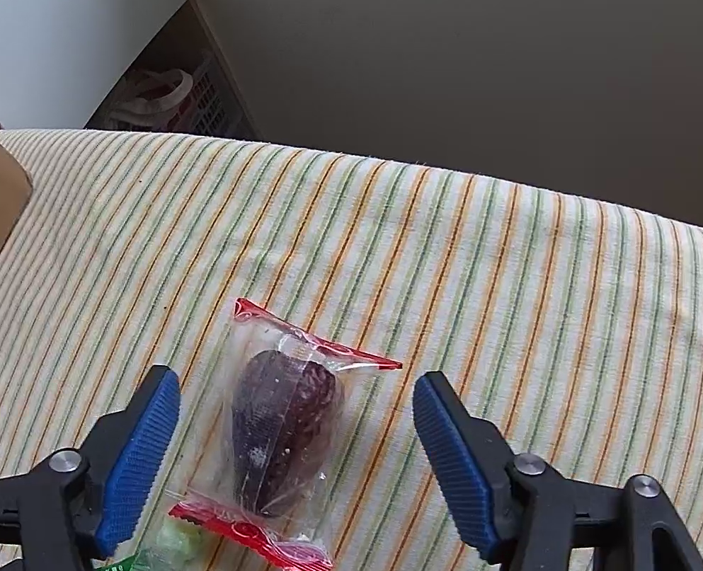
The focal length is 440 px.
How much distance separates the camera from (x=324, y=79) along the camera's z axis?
0.663m

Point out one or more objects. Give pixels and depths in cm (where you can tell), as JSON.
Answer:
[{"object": "small clear-wrapped pale green sweet", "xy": [177, 546]}, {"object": "dark red date", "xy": [290, 433], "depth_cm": 10.8}]

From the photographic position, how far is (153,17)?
46.9 centimetres

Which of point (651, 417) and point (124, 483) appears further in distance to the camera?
point (651, 417)

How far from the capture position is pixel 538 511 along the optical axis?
64 millimetres

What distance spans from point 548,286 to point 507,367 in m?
0.032

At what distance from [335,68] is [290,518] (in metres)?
0.658

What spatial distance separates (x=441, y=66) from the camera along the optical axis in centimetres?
56.6

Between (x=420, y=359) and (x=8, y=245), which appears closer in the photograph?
(x=420, y=359)

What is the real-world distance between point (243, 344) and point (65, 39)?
0.470m

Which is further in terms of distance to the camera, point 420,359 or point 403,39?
point 403,39

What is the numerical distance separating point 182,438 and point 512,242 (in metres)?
0.139

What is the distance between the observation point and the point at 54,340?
0.537 feet

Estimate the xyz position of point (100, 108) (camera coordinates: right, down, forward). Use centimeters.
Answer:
(-38.0, -27.3, 55.0)

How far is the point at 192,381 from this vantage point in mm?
149

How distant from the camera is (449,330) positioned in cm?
14.4

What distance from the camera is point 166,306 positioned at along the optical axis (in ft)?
0.533

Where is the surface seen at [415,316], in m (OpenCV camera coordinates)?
(0.022, 0.011, 0.147)
